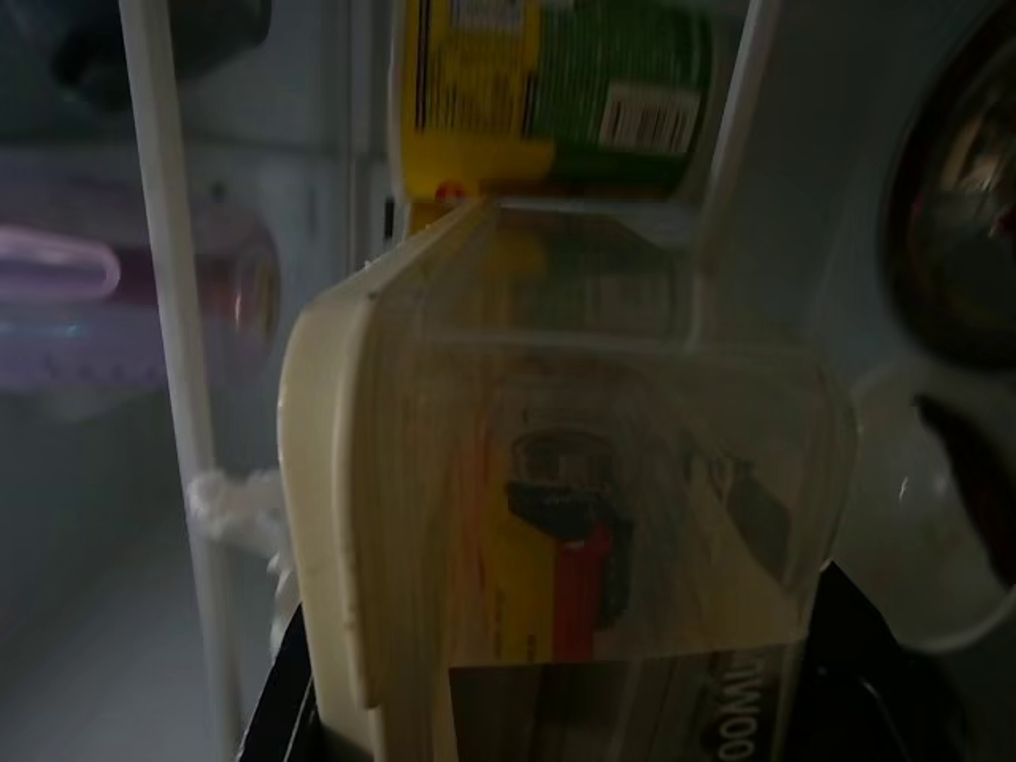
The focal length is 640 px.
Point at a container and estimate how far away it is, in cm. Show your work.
Pixel: (615, 586)
Edges: (285, 482), (845, 479)
Size in pixels = sqrt((845 - 285)^2 + (482 - 479)^2) = 560 px
Physical size ≈ 5.4 cm
Depth = focal length * physical size / size in pixels = 640 * 5.4 / 560 = 6.2 cm
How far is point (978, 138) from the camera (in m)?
0.314
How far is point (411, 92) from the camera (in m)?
0.221
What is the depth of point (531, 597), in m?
0.066
